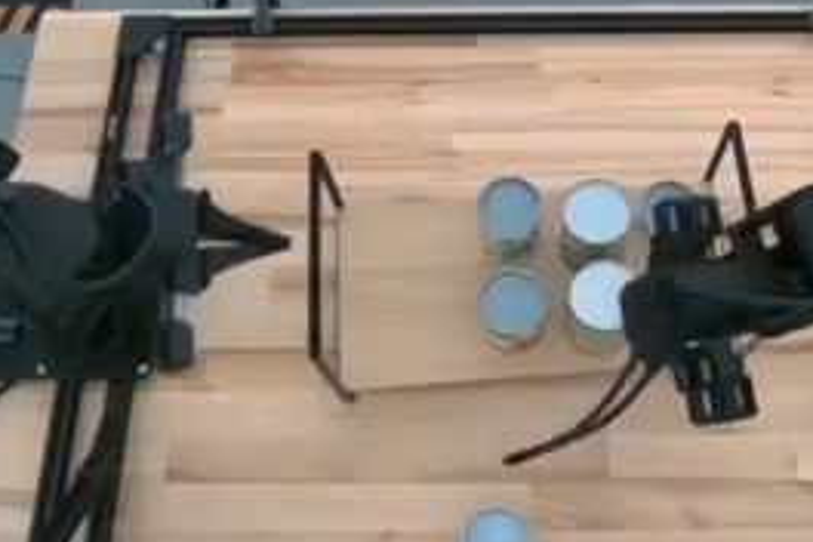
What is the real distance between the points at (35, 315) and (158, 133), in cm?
30.5
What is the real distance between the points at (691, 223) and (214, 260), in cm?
36.8
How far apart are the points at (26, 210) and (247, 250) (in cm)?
17.5
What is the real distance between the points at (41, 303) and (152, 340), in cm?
29.0
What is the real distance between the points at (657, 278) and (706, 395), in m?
0.148
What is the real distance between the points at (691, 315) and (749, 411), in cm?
16.7
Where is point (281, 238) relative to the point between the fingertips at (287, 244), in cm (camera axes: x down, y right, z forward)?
-0.5, -0.3, -0.8
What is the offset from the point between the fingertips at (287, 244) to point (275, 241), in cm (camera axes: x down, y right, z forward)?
-0.3, -0.7, -0.9
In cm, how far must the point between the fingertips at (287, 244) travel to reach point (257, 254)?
2.9
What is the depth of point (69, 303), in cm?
89.9
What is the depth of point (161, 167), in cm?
63.6
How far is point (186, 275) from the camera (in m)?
0.679
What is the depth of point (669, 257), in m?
0.794
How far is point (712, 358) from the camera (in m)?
0.776
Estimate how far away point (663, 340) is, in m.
0.658
